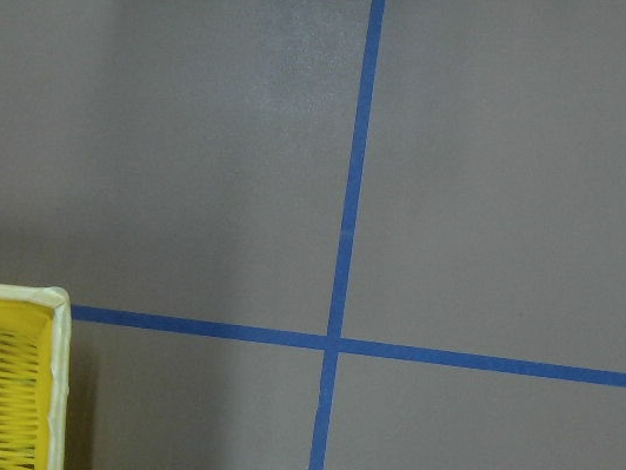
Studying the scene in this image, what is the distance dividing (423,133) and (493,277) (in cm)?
11.8

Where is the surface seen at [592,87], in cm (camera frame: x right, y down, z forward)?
(21.3, -11.2, 41.2)

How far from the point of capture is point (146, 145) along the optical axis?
0.389 metres

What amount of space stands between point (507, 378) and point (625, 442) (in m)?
0.100

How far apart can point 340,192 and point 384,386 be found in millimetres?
142

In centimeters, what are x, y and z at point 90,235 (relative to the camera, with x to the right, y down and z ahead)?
(-15.5, 0.0, 38.1)

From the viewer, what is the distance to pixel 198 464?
0.368 m

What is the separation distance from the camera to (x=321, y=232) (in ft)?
1.280

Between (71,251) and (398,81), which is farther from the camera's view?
(398,81)

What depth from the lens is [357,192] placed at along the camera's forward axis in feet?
1.294

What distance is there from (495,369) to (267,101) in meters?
0.255

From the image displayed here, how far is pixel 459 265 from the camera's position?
1.290ft

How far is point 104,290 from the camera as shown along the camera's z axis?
1.239 ft

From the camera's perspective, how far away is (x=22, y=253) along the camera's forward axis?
0.378m

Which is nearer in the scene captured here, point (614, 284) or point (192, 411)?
point (192, 411)

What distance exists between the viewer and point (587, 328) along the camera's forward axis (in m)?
0.394

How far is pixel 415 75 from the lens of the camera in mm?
405

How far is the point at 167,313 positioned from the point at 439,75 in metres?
0.263

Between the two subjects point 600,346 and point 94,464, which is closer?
point 94,464

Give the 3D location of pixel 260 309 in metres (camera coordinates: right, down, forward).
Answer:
(-0.037, 0.052, 0.382)
